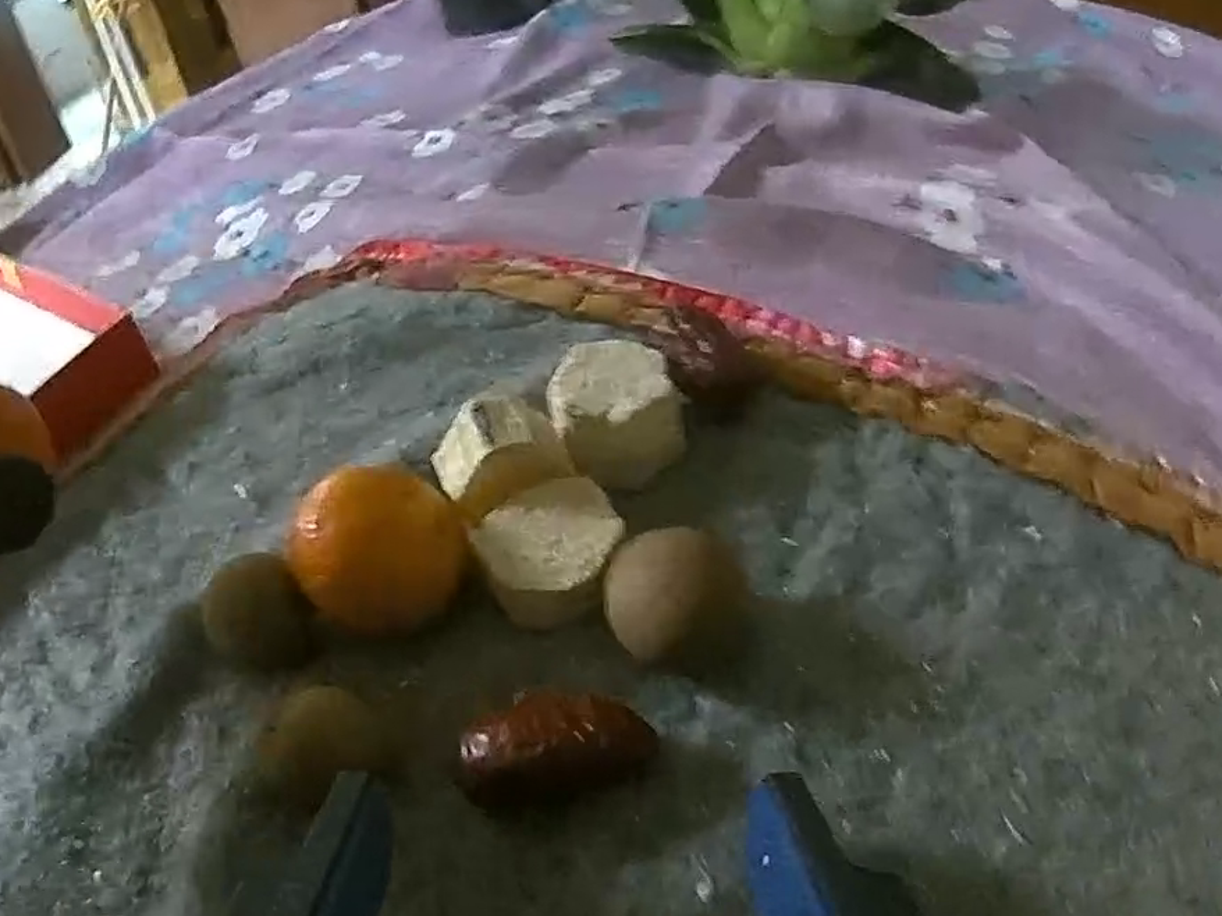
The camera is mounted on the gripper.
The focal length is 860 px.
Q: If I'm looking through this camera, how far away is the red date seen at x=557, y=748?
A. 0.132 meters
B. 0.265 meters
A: A
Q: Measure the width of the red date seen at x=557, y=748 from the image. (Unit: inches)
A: 0.7 inches
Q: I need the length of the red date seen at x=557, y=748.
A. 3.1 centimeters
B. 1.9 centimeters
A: A
